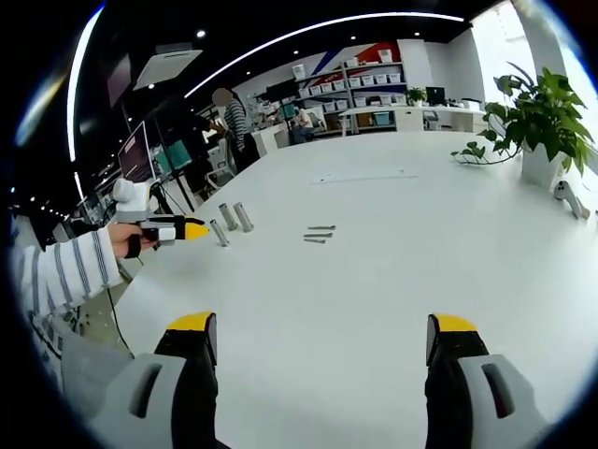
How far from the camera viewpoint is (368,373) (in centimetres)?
14.9

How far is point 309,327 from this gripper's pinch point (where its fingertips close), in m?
0.100

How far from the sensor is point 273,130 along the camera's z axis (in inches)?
134.60

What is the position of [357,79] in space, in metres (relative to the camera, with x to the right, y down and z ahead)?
(1.136, -3.741, 3.805)

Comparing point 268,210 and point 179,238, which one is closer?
point 179,238

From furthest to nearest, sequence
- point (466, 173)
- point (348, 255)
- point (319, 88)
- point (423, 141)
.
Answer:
1. point (319, 88)
2. point (423, 141)
3. point (466, 173)
4. point (348, 255)

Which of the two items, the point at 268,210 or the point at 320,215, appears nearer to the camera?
the point at 320,215

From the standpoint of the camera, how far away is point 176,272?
0.366m

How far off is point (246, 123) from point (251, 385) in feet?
7.187

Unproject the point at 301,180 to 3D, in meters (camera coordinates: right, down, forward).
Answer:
(-0.032, -0.150, 0.592)

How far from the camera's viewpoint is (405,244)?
0.276m

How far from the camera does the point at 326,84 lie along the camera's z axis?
418.2cm

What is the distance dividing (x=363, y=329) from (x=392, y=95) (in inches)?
209.94

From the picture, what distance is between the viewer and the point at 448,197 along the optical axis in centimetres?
33.8

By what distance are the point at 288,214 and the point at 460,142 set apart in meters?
0.787

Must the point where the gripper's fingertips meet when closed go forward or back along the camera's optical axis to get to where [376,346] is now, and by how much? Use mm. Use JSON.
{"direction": "forward", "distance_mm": 46}

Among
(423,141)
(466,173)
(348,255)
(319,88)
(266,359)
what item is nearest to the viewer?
(266,359)

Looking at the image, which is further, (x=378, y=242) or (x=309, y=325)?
(x=378, y=242)

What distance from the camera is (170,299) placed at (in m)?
0.297

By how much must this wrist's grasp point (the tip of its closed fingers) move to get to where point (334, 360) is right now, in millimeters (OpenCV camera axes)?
(20, 73, 45)

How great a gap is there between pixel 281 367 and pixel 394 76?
5463mm

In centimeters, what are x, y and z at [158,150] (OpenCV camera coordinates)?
(-156.7, -80.7, 144.8)

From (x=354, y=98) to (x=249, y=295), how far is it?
5341 millimetres

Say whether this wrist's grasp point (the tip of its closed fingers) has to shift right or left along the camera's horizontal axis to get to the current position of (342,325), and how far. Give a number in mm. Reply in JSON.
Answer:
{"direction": "right", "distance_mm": 31}

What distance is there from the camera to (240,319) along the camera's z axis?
0.239 meters

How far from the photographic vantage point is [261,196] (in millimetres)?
566

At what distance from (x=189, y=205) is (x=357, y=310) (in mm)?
1999
